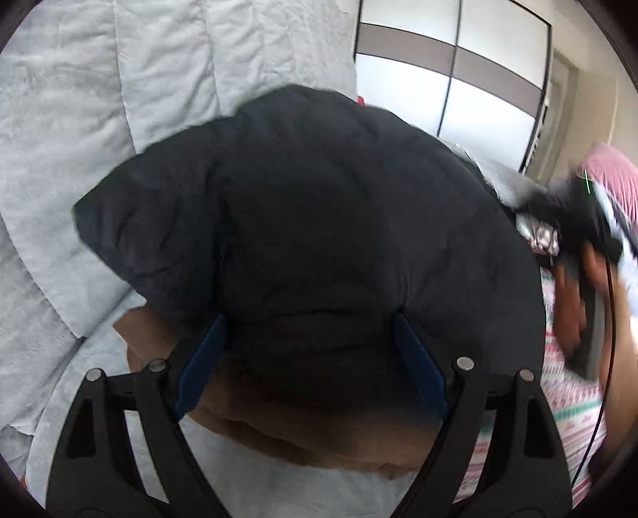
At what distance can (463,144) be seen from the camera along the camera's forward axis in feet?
5.144

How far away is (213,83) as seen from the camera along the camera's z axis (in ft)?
0.765

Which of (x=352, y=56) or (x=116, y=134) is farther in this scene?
(x=352, y=56)

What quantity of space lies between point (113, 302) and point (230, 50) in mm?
340

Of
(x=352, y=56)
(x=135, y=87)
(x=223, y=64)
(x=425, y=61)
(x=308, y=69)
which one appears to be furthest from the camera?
(x=425, y=61)

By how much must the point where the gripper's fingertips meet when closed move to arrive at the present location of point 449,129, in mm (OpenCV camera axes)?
(1109, -1021, 1419)

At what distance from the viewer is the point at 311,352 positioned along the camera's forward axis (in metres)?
0.106

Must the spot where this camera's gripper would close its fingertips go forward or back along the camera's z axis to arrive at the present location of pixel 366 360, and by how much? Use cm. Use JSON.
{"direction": "back", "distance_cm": 2.7}

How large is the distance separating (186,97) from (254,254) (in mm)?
219

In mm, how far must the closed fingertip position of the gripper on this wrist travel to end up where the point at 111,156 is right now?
201

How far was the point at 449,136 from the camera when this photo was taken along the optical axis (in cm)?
158.6

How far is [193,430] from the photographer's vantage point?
5.42 inches

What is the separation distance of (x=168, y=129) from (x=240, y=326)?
21.0cm

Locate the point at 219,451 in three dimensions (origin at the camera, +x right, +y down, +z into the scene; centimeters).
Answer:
(-7.0, 15.2, 13.1)

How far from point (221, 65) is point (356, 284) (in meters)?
0.318

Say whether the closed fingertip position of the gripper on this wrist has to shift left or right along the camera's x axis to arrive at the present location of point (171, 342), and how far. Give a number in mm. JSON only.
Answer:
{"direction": "left", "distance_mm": 78}

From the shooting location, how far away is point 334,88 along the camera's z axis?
2.409 feet

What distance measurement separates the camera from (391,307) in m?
0.110

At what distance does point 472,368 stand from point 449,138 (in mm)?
2101

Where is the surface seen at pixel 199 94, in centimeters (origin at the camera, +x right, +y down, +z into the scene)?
(-12.9, -18.3, 21.7)

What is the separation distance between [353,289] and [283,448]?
0.349 feet

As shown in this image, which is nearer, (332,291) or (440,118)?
(332,291)

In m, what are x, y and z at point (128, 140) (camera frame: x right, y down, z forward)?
(-0.160, -0.099, 0.152)

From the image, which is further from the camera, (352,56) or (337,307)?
(352,56)

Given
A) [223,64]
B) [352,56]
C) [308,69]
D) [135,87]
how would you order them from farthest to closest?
[352,56]
[308,69]
[223,64]
[135,87]

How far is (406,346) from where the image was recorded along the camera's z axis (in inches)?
3.66

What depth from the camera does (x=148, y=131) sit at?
0.560 feet
